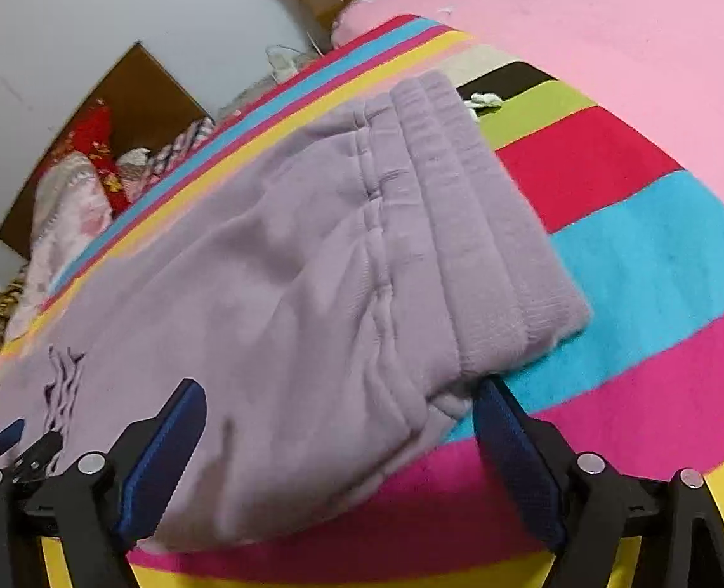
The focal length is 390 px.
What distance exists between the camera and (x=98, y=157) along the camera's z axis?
121.8 centimetres

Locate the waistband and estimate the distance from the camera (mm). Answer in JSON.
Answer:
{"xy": [464, 205], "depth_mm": 136}

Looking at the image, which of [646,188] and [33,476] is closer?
[646,188]

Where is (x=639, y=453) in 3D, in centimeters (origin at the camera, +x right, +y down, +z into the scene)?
(8.1, 4.7, 8.7)

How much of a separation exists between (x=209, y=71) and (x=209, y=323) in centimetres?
158.4

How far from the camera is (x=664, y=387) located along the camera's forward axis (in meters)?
0.090

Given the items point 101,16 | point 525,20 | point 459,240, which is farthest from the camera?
point 101,16

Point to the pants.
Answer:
[287, 294]

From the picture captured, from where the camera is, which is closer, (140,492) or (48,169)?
(140,492)

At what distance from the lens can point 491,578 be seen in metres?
0.088

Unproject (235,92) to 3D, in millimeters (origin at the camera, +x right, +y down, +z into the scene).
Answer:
(-523, -846, 1443)

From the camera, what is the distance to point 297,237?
0.173m

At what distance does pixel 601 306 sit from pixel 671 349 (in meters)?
0.030

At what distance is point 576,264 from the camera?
130mm

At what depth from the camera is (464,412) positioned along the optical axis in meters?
0.118

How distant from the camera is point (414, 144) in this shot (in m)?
0.167

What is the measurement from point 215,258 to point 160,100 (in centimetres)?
158.0

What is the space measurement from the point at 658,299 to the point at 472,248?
69 mm

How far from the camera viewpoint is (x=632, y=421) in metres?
0.092
